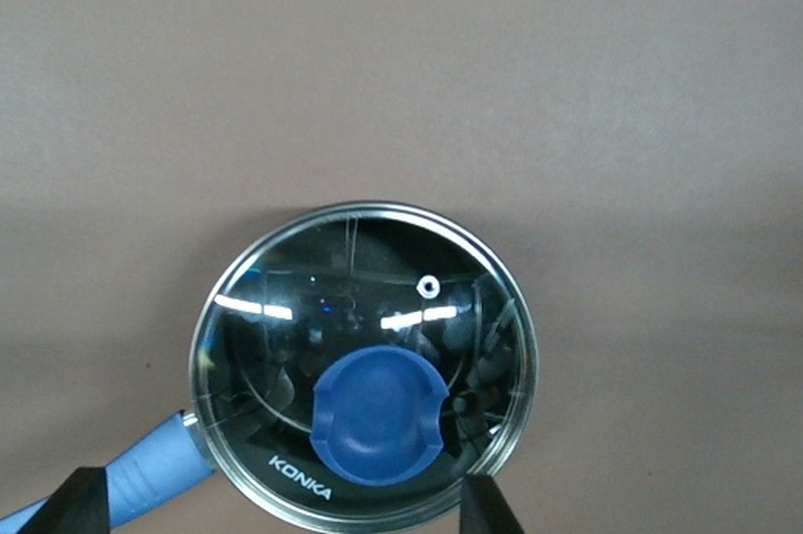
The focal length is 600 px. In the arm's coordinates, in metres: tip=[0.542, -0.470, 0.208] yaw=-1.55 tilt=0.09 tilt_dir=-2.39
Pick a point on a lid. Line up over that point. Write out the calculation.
Lid: pixel (365, 355)
Going straight down, the gripper lands at: (286, 371)
Offset right in the picture: about 0.032 m
Offset up in the picture: about 0.019 m
Picture right, in the arm's axes = (cos(yaw), sin(yaw)) = (cos(-1.55), sin(-1.55)) = (0.021, -1.000)
Picture up, in the arm's axes = (-sin(yaw), cos(yaw)) = (1.000, 0.021)
Move = offset right * picture right + offset up * picture up = 0.032 * (0.021, -1.000) + 0.019 * (1.000, 0.021) = (0.020, -0.032) m
New position = tip + move = (0.542, -0.470) + (0.020, -0.032) = (0.562, -0.502) m
Length of the move = sqrt(0.020^2 + (-0.032)^2) = 0.038 m
Lined up before the move (within 0.02 m)? 0.038 >= 0.02, so no
